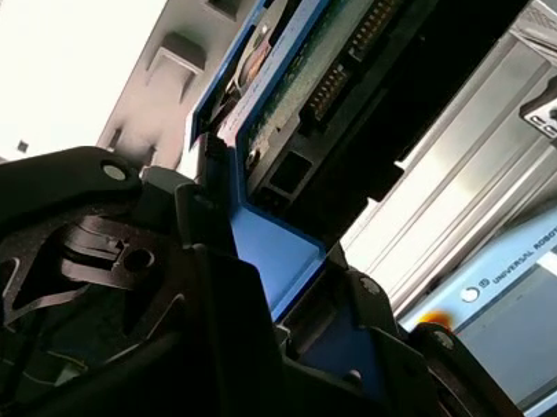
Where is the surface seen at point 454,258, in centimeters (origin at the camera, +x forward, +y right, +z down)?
(58.0, 17.9, 5.2)

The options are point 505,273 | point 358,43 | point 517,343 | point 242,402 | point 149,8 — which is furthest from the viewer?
point 517,343

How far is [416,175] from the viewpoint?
532mm

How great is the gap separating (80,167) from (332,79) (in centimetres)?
6.0

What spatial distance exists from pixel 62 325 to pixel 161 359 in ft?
5.456

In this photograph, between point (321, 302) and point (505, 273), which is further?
point (505, 273)

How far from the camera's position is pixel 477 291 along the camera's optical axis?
55.9 cm

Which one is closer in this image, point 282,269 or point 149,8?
point 282,269

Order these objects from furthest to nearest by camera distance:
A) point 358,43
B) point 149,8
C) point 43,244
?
point 149,8 > point 358,43 > point 43,244

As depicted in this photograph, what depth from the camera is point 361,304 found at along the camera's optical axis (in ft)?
0.400

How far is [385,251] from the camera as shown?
57.0 centimetres

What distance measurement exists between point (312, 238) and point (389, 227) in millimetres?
439

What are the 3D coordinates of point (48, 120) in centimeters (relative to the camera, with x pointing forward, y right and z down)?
(46.6, -20.4, -7.9)

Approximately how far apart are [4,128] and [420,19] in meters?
0.443

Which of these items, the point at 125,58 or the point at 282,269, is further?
the point at 125,58

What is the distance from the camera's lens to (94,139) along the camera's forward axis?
1.571 feet

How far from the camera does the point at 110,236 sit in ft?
0.342

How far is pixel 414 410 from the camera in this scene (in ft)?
0.301

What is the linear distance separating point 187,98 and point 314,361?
0.372 meters

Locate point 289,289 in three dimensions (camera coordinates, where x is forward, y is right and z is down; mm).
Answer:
(134, 2, 20)

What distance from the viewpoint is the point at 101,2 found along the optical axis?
1.397 ft

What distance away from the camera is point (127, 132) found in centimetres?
47.2

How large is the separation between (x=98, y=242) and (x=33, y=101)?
1.341 ft
